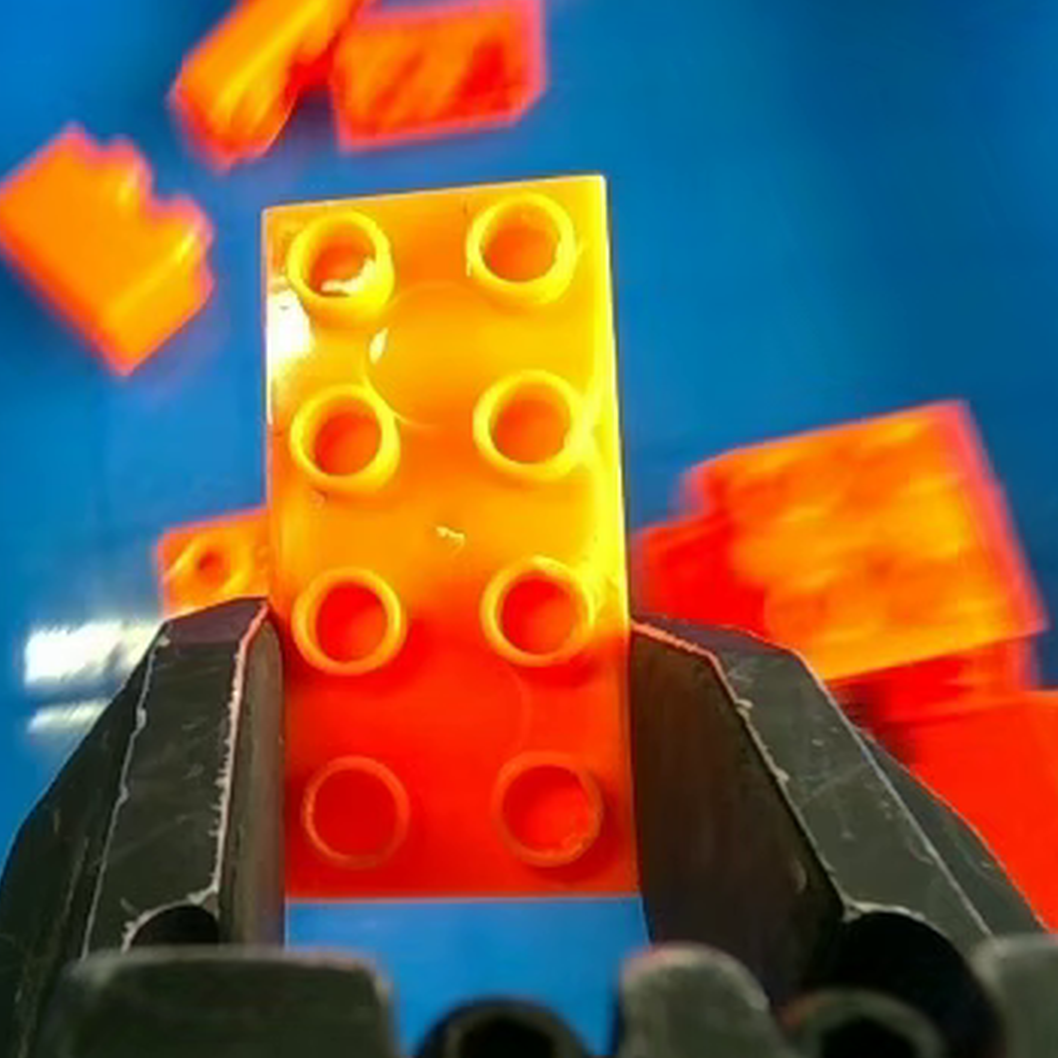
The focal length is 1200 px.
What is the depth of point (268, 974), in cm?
6.1
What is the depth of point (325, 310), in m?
0.101
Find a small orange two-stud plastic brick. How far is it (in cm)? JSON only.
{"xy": [77, 222], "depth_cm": 19.1}
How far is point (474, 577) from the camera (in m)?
0.099
